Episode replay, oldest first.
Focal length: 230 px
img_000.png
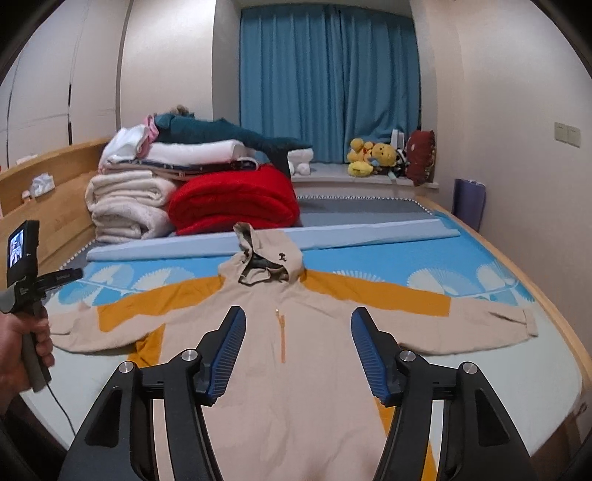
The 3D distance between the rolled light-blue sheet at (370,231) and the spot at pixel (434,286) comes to 0.377 m.
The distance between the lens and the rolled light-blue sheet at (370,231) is 0.900 m.
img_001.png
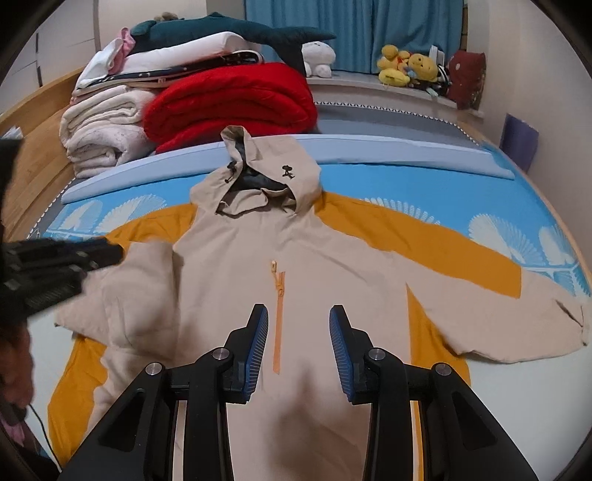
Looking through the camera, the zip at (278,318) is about 0.274 m away.
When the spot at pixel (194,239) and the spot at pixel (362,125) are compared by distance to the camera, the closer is the spot at pixel (194,239).
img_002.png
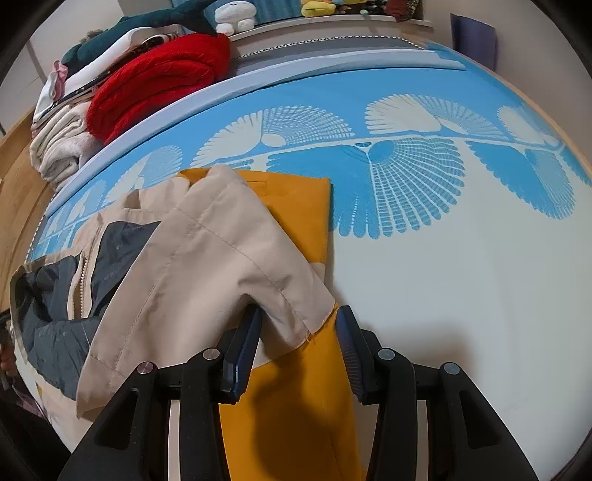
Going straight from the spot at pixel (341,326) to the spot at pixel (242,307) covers 0.050 m.
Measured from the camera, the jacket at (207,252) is 0.121 m away.
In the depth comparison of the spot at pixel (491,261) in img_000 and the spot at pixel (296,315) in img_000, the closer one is the spot at pixel (296,315) in img_000.
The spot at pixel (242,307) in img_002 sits 0.112 m from the camera.
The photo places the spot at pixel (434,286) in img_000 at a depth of 0.593 m.
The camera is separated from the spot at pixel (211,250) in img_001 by 0.341 m.
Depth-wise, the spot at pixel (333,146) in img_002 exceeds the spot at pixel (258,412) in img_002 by 0.159 m.
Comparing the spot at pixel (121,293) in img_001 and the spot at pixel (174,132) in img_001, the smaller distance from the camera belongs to the spot at pixel (121,293) in img_001.
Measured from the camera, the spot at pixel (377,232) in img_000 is 0.898 m away.
